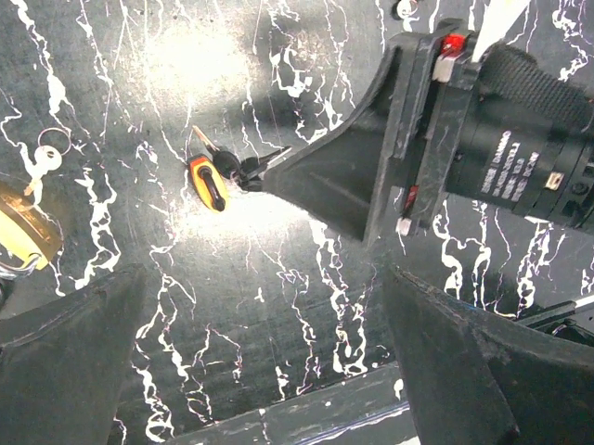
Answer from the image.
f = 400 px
I want to know how far the brass padlock seen at (1, 209) is from the camera.
27.0 cm
How much do the fingers need to go left or right to get in line with the brass padlock seen at (1, 209)?
Left 17.9 cm
